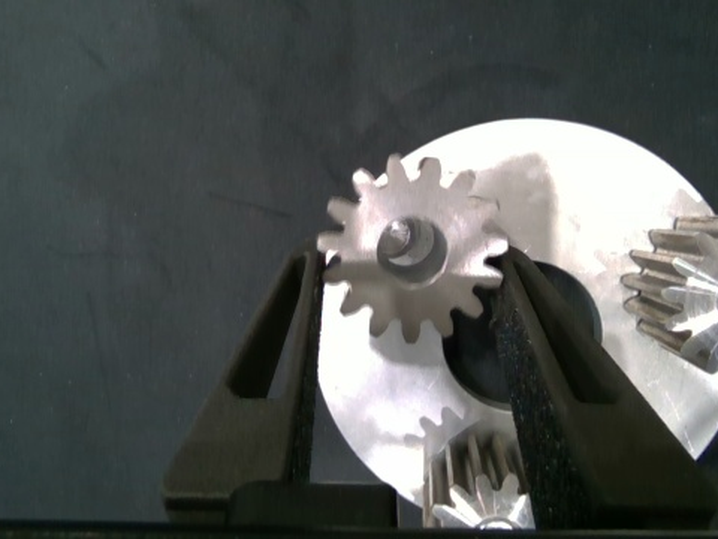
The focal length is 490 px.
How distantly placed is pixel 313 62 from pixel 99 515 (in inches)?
7.53

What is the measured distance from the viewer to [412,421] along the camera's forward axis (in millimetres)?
165

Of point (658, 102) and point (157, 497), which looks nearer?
point (658, 102)

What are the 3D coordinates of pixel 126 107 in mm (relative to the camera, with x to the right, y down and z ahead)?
(-83, -58, 172)

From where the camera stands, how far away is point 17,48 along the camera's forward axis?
175 mm

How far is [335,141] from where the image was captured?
16.5 cm

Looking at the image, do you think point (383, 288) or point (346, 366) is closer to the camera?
point (383, 288)

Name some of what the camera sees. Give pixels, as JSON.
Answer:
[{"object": "smaller gear", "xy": [409, 250]}]

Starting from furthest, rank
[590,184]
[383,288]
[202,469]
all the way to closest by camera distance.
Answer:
[590,184]
[383,288]
[202,469]

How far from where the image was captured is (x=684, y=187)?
0.481 ft

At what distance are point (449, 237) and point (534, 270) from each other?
20mm

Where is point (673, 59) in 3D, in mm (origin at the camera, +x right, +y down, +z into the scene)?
(100, -66, 151)

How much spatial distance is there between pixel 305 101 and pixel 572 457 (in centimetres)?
13.6

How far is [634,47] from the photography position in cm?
15.2

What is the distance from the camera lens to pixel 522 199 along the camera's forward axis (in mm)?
153

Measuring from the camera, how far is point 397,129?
16.2 cm

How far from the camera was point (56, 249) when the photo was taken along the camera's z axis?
0.182 metres

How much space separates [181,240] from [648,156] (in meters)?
0.157
